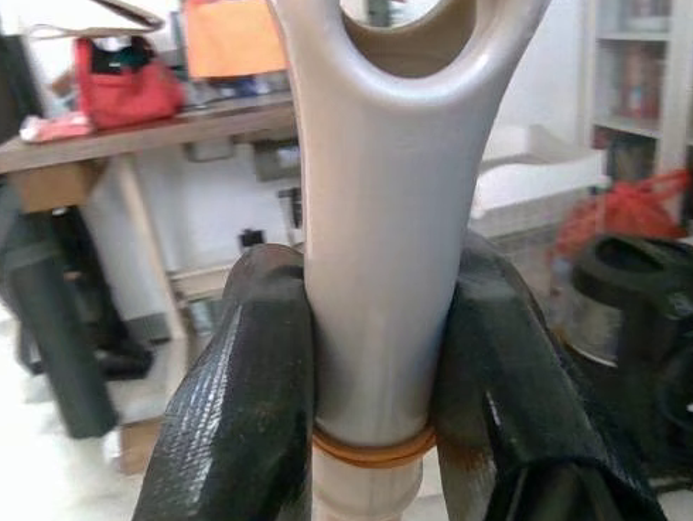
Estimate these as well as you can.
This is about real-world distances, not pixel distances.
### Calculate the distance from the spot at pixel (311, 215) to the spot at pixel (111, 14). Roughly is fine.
Roughly 124 cm.

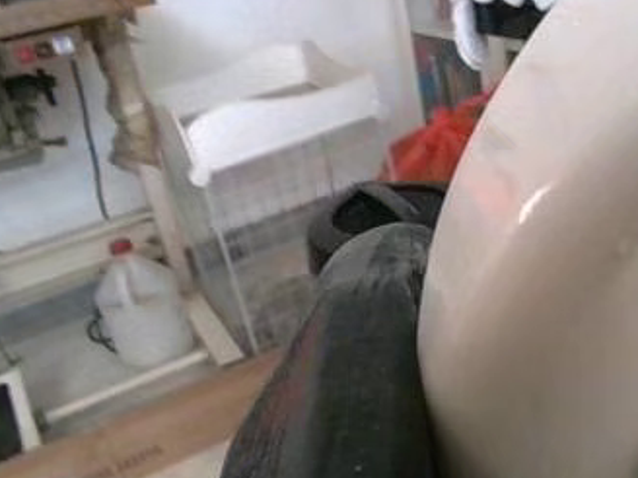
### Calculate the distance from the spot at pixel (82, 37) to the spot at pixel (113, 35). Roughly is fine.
Roughly 11 cm.

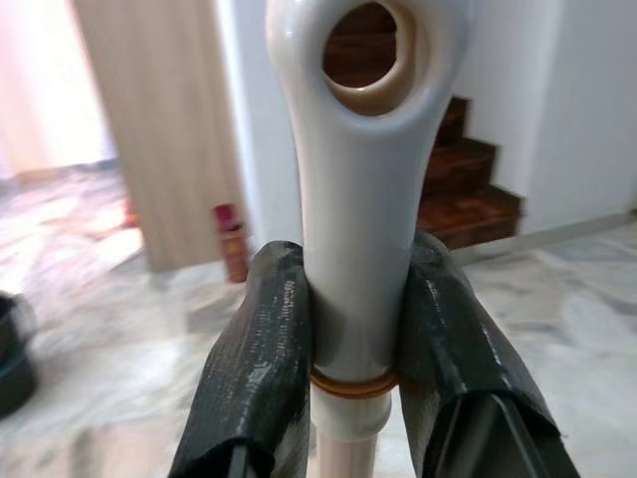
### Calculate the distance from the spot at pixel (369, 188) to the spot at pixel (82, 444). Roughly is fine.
Roughly 119 cm.

